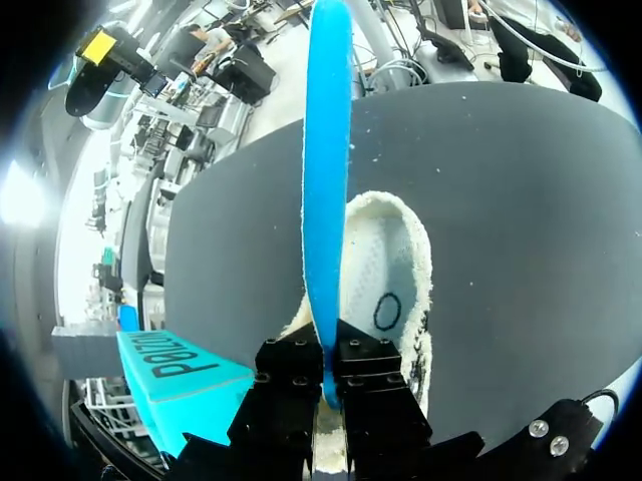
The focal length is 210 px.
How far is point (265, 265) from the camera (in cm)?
25.3
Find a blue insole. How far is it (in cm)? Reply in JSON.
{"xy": [327, 149], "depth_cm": 5.6}
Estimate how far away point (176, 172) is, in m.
2.256
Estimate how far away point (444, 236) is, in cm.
15.9
